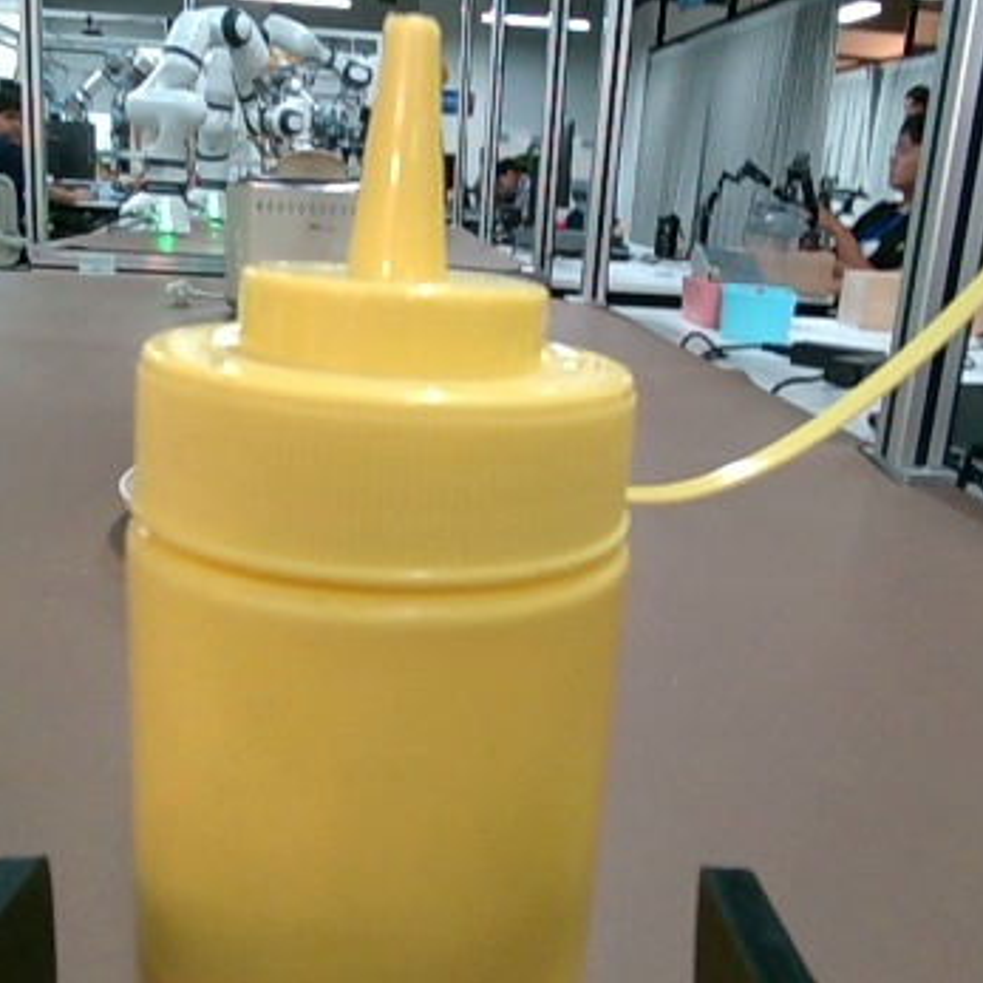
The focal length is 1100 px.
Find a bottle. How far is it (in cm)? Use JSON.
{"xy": [378, 516], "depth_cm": 11.7}
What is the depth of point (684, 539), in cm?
61.7
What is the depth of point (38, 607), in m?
0.46
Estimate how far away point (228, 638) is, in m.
0.12
